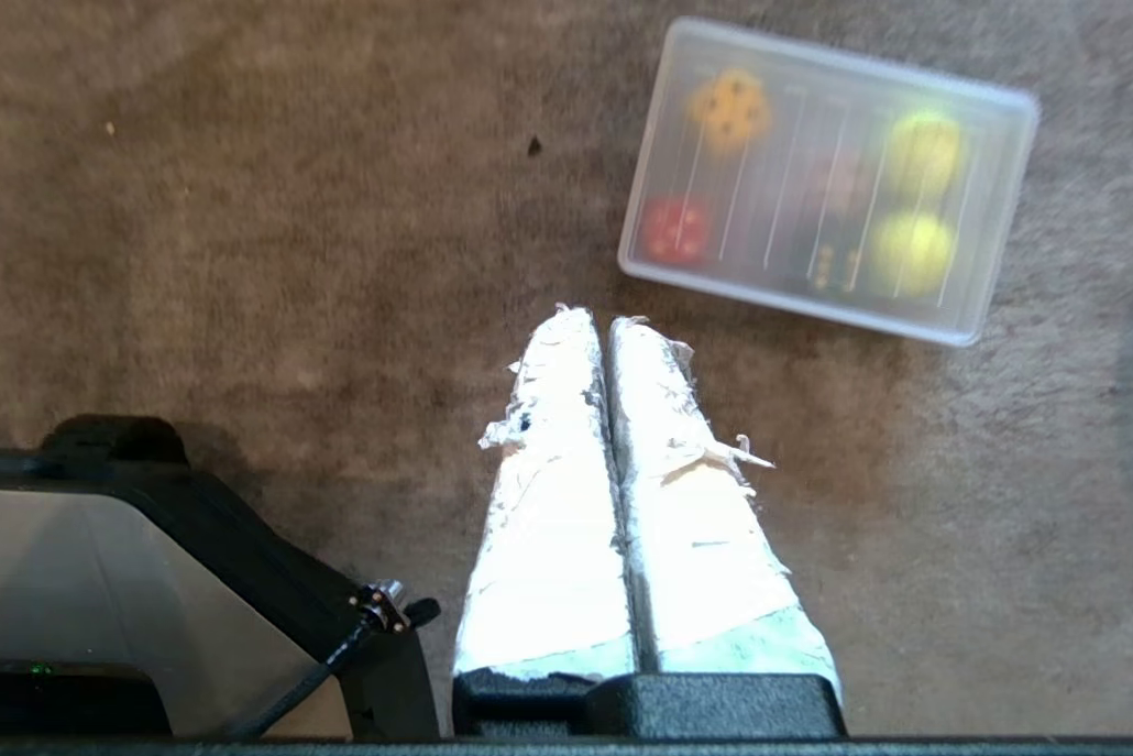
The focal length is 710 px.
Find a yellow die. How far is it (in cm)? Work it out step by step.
Position in the image: (729, 108)
Opposite edges: (710, 81), (751, 140)
Apparent size = sqrt((751 - 710)^2 + (140 - 81)^2) = 72 px
Physical size: about 5.2 cm
Depth = focal length * physical size / apparent size = 710 * 5.2 / 72 = 51.3 cm
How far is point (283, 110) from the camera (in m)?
0.586
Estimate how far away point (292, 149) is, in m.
0.589
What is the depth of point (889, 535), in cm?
61.4
